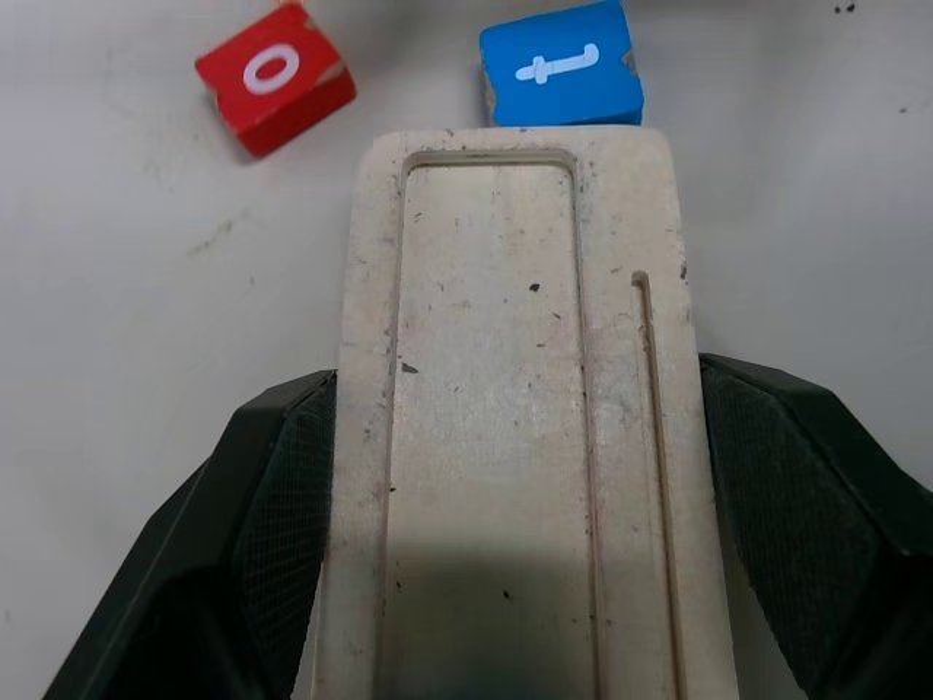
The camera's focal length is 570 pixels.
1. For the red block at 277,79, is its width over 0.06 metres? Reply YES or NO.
NO
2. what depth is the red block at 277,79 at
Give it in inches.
That's 5.4 inches.
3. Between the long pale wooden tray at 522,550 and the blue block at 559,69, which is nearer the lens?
The long pale wooden tray, it seems.
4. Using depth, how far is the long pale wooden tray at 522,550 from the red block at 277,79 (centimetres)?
Just about 12.1 centimetres.
